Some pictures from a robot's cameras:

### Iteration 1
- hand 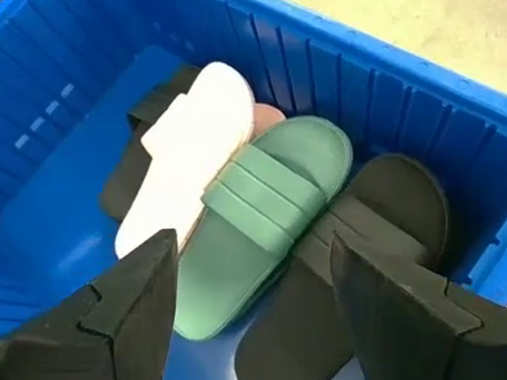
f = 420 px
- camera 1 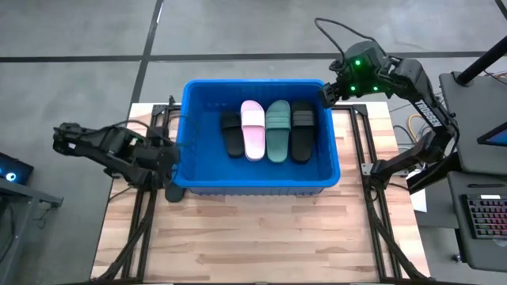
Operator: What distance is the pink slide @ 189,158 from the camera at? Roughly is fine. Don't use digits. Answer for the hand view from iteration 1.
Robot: forty-three centimetres
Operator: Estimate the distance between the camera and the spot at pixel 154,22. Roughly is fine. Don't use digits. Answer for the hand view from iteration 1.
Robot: fifty-seven centimetres

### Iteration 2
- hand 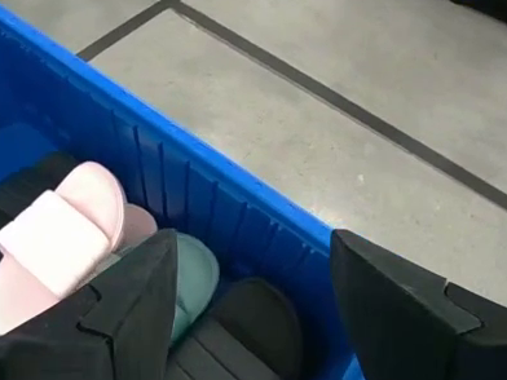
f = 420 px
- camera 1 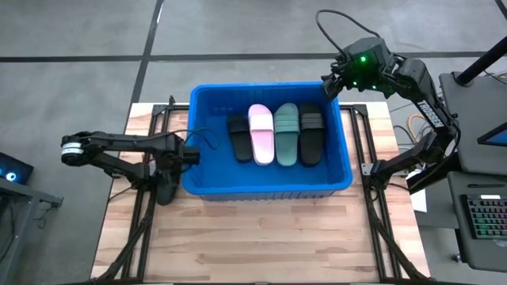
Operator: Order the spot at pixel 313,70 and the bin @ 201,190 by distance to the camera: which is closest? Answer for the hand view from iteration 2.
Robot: the bin @ 201,190
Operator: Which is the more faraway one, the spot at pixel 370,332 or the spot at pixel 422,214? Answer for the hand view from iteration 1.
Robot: the spot at pixel 422,214
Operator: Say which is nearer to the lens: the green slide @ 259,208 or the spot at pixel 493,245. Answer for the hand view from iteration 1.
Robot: the spot at pixel 493,245
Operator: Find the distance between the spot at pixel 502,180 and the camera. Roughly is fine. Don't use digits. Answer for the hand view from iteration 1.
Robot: thirty-three centimetres
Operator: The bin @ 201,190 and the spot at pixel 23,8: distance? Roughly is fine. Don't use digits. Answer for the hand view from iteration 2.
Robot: two hundred six centimetres
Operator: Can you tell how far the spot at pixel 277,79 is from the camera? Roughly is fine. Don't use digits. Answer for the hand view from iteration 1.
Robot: forty-six centimetres
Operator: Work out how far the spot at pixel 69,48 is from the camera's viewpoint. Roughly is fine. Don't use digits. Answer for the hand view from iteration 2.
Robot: one hundred eighty-three centimetres
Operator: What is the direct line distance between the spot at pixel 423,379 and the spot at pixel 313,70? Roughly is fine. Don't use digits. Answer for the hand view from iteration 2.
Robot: one hundred ninety-seven centimetres
